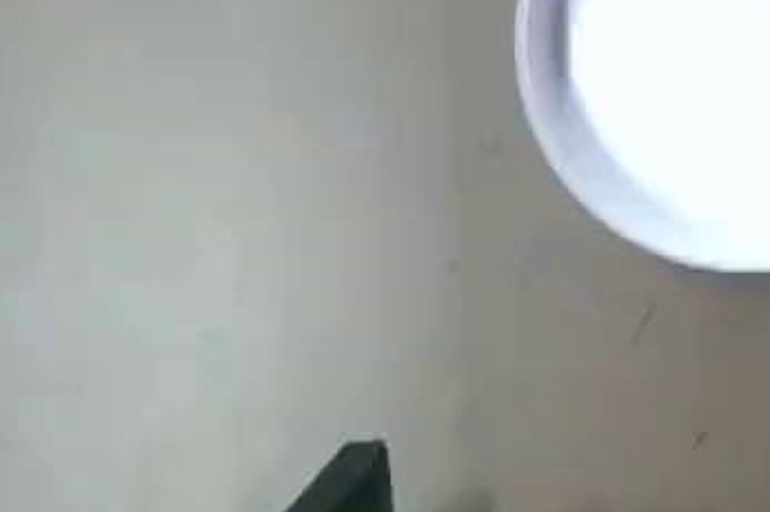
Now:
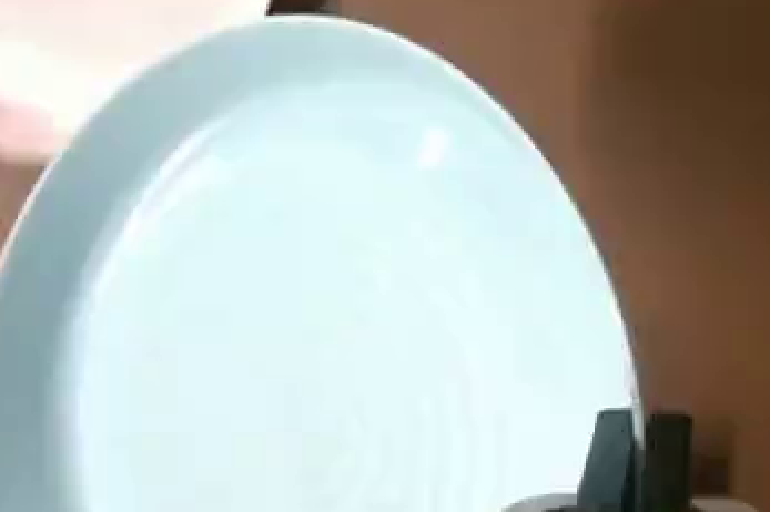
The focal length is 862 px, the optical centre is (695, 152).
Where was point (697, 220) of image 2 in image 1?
out of view
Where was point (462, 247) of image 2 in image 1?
out of view
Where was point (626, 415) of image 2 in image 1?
on the gripper
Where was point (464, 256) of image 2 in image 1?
out of view
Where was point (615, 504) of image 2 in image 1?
on the gripper
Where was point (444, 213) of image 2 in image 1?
out of view
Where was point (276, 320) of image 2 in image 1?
out of view
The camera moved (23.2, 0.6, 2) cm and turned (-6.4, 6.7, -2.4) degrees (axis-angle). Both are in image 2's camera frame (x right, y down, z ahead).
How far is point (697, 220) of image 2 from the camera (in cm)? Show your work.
Match in image 1: out of view, so can't triangulate
Depth by eye ~ 37.9 cm
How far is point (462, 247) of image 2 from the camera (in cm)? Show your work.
Match in image 1: out of view, so can't triangulate
Depth by eye ~ 16.6 cm
